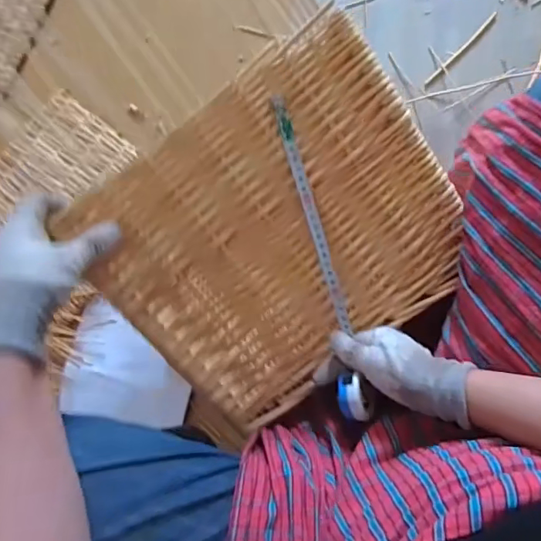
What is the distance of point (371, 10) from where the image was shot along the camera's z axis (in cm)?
88.9

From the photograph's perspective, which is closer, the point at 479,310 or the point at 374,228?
the point at 479,310

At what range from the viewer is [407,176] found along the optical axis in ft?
1.680

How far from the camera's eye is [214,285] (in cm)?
53.5

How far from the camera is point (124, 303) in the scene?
1.696 ft

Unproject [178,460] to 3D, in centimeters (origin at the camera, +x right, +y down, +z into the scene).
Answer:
(-8.2, 17.4, 48.9)

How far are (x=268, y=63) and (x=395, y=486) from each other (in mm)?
388

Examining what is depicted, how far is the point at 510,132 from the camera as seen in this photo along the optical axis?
46.0 centimetres

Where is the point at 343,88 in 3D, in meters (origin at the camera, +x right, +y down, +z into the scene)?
(0.070, -0.174, 0.481)

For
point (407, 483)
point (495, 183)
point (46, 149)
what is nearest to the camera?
point (407, 483)

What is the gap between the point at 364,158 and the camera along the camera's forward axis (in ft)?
1.652

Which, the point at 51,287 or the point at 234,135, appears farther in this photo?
the point at 234,135

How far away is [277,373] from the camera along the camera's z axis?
1.816 ft

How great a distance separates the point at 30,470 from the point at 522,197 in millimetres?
444

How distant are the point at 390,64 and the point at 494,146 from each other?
0.459 metres

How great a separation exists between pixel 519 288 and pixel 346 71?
0.256 m

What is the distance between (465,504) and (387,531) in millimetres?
69

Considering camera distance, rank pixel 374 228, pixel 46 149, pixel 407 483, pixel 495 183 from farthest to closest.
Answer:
pixel 46 149 > pixel 374 228 > pixel 495 183 > pixel 407 483

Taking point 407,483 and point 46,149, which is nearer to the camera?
point 407,483

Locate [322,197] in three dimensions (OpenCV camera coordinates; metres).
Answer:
(0.054, -0.073, 0.510)

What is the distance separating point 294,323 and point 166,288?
0.450ft

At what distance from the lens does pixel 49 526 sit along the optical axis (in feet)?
1.191

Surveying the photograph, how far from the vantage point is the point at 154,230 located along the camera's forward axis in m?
0.508
